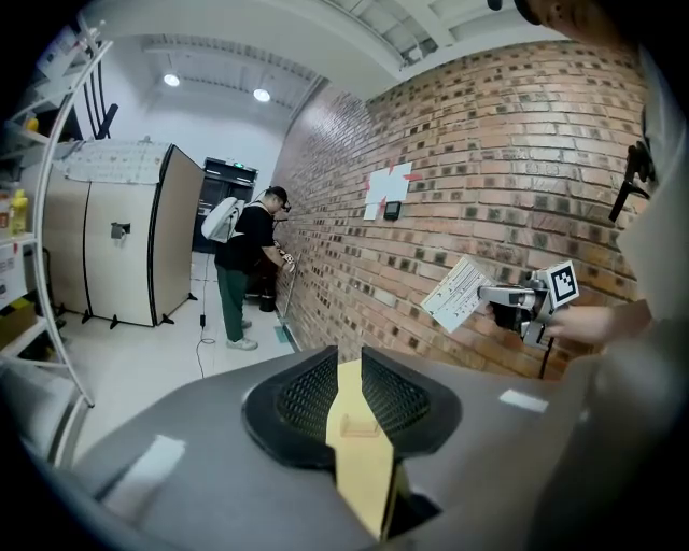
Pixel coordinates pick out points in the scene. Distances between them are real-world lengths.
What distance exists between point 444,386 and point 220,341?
77.19 inches

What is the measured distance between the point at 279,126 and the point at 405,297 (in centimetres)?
632.1

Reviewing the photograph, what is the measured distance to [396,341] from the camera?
684mm

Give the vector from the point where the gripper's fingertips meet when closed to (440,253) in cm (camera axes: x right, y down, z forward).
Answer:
(35.2, -12.0, 46.0)

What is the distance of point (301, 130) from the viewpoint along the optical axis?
2747mm

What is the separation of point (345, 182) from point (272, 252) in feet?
2.67

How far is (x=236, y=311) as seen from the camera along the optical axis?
129.3cm

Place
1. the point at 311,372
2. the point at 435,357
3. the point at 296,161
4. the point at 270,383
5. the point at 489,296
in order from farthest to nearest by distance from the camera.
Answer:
1. the point at 296,161
2. the point at 435,357
3. the point at 489,296
4. the point at 311,372
5. the point at 270,383

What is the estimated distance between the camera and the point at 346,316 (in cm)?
98.8

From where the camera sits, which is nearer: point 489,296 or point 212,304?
point 489,296

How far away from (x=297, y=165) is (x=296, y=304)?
7.369 ft

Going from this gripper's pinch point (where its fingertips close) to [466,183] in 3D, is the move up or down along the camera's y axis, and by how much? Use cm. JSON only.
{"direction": "up", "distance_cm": 38.6}

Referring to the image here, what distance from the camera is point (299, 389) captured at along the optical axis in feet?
0.25

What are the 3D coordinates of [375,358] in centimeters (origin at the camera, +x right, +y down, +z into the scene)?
(1.8, 5.6, 9.5)

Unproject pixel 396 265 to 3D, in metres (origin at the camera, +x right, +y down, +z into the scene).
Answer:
(0.231, -0.026, 0.732)

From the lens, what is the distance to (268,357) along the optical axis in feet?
4.55

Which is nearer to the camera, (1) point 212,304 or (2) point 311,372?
(2) point 311,372

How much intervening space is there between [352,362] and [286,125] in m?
6.52

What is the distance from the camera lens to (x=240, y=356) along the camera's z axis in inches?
49.62

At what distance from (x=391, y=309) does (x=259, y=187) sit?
5.61m

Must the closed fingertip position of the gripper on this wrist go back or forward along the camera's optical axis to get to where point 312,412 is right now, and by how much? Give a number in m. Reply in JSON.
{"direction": "back", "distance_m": 0.027}

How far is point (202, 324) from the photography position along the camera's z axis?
4.627 ft

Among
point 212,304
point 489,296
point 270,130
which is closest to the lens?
point 489,296

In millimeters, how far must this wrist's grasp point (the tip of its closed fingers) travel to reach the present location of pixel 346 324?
915

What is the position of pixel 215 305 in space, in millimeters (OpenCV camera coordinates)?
(-1866, 489, 1928)

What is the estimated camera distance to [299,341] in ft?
5.00

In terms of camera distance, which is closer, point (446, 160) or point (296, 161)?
point (446, 160)
